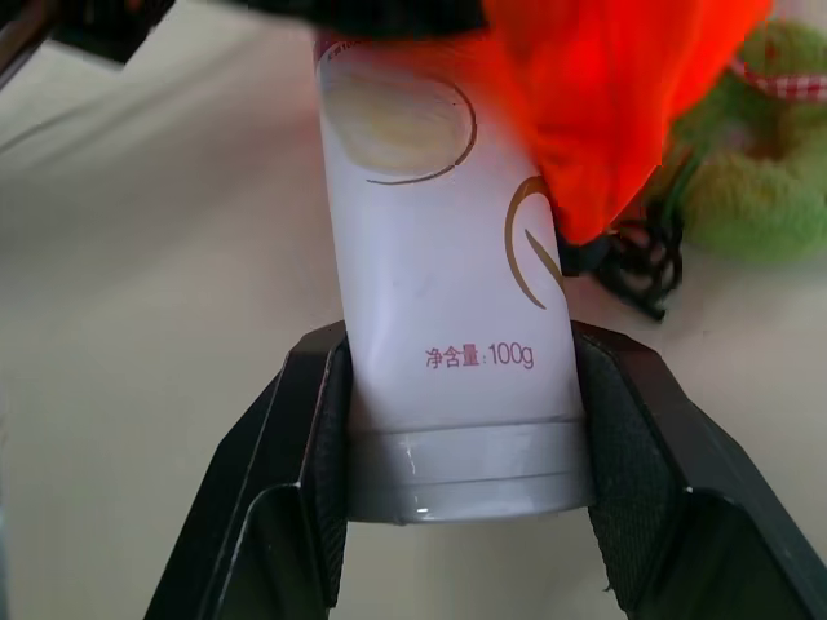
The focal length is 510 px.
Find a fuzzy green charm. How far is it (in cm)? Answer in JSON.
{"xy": [751, 200], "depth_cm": 12.8}
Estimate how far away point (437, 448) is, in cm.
7.1
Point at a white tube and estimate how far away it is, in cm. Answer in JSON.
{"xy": [469, 429], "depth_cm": 7.2}
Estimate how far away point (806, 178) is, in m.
0.13
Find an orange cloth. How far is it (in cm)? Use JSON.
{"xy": [607, 128], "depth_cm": 9.0}
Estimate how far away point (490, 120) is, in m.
0.09
